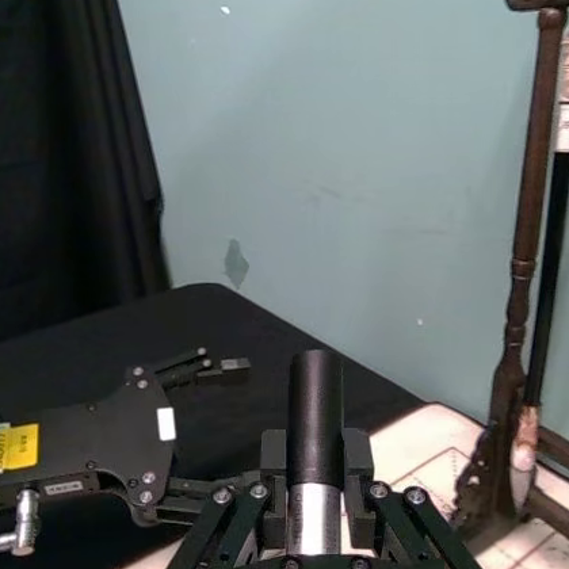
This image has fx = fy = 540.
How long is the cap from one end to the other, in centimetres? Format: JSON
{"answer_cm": 4.0}

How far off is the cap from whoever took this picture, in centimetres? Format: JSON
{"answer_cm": 16.1}

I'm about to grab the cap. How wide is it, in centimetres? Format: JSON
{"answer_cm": 1.6}

